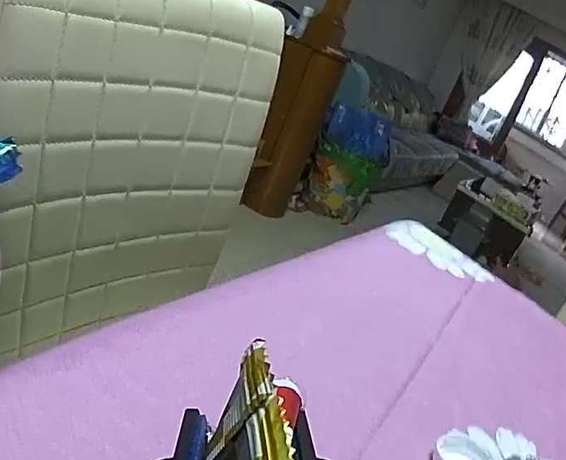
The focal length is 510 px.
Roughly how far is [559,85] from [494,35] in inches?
36.61

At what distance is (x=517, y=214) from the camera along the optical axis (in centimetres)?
318.5

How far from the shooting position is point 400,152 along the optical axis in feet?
11.439

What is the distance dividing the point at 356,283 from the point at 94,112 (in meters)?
0.305

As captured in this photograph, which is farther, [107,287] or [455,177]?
[455,177]

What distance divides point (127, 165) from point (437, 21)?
5.344m

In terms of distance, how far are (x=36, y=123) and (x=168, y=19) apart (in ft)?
0.608

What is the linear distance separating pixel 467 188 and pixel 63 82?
3.286 m

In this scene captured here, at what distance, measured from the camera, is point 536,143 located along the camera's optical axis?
528.5cm

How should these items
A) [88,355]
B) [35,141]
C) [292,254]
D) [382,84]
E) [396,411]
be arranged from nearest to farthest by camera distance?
[88,355] < [396,411] < [35,141] < [292,254] < [382,84]

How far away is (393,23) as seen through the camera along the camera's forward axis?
438.3 cm

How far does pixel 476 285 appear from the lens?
0.583 metres

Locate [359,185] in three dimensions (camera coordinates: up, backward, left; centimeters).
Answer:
(25.4, -280.1, -42.4)

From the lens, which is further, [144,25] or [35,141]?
[144,25]

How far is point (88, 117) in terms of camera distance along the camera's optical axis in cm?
47.2

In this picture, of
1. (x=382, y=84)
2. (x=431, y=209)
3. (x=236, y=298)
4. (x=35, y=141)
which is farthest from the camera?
(x=382, y=84)

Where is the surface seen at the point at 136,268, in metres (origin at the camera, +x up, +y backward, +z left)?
(-0.047, -0.635, 0.188)

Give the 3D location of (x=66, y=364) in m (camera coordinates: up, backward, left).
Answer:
(-0.067, -0.239, 0.112)

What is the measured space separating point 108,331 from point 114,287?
1.191ft

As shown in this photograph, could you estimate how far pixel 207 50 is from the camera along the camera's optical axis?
560 mm

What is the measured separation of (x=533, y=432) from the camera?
0.351 meters

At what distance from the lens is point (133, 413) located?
22.8cm
